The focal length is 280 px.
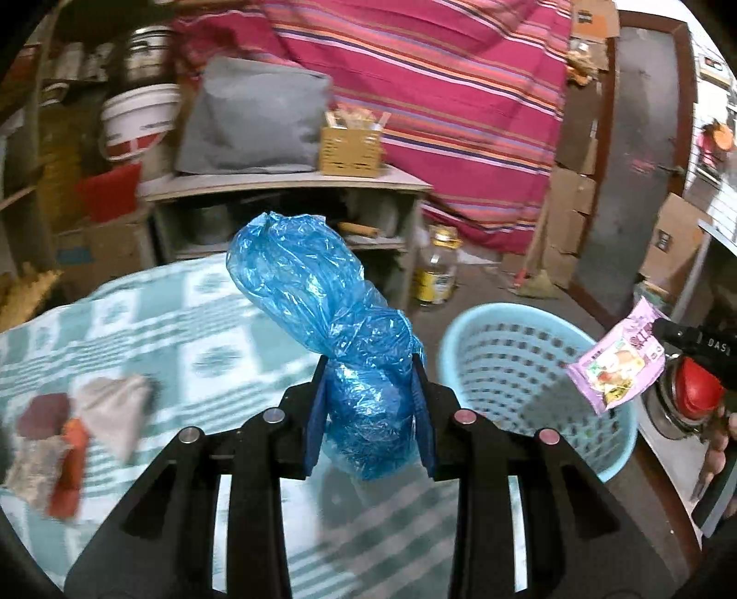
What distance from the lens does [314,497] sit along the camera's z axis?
0.15 metres

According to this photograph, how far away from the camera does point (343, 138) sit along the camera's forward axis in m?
0.66

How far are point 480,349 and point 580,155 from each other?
1.57 m

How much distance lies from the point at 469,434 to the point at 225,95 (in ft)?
2.82

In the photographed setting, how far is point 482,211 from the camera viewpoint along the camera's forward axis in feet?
4.12

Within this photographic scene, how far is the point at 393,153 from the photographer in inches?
39.14

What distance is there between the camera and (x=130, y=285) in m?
0.31

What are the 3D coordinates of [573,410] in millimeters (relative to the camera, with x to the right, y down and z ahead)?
(283, 162, 294)

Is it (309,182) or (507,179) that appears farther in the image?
(507,179)

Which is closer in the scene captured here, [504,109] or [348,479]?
[348,479]

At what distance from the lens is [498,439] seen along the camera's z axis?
64mm

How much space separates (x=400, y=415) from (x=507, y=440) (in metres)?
0.05

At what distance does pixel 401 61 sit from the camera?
31.60 inches

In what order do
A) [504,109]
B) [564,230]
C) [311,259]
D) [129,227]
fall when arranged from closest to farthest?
[311,259] → [129,227] → [504,109] → [564,230]

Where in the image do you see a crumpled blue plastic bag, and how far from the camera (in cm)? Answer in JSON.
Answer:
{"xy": [323, 295], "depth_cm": 13.2}

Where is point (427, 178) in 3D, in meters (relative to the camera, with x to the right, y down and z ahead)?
(0.241, -0.474, 1.091)

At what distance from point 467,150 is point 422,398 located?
1233mm

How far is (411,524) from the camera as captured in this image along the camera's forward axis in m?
0.14

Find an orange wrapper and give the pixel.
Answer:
[69,461]
